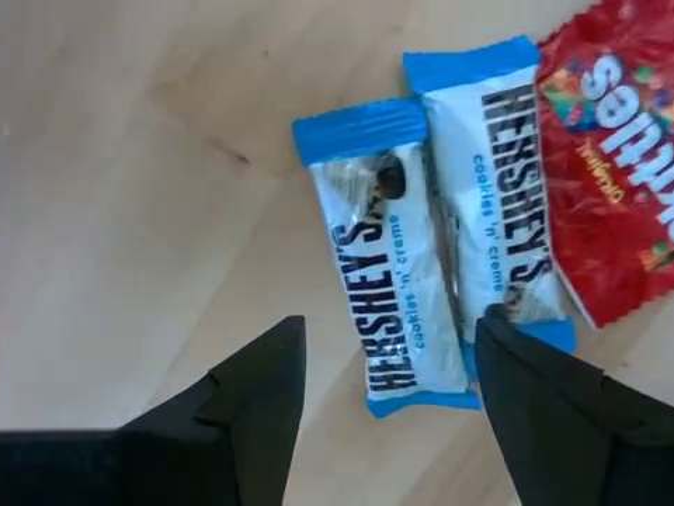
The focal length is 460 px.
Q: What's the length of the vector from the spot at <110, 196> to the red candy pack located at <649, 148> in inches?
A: 5.8
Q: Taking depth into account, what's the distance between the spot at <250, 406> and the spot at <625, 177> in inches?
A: 4.6
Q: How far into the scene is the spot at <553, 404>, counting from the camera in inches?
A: 2.8
